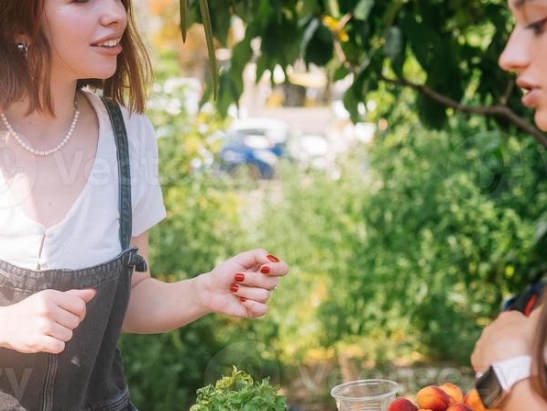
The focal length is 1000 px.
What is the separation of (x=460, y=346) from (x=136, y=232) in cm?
420

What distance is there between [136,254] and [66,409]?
0.34 m

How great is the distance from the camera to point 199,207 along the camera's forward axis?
18.4ft

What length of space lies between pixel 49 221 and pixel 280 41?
54.3 inches

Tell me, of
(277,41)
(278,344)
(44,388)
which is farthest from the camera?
(278,344)

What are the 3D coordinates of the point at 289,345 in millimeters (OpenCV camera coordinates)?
(99, 872, 6249)

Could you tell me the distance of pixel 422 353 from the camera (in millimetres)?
6313

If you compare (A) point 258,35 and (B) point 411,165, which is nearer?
(A) point 258,35

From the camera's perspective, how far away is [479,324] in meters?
6.18

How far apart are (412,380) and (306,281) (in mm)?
1051

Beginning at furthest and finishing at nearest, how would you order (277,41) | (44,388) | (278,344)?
1. (278,344)
2. (277,41)
3. (44,388)

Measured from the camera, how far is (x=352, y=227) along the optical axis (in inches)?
256

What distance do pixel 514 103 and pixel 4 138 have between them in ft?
9.89

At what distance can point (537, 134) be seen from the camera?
4.09m

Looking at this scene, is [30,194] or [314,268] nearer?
[30,194]

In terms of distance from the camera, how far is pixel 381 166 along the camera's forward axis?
21.7 ft

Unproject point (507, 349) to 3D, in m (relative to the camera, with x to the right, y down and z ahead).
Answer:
(0.31, 0.19, 1.30)

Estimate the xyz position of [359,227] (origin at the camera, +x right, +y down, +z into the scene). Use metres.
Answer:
(0.56, 0.14, 6.53)

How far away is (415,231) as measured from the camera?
6410mm

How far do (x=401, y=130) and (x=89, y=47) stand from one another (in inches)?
190

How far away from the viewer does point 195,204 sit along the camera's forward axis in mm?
5594

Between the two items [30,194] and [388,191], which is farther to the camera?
[388,191]

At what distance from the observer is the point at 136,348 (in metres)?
5.00
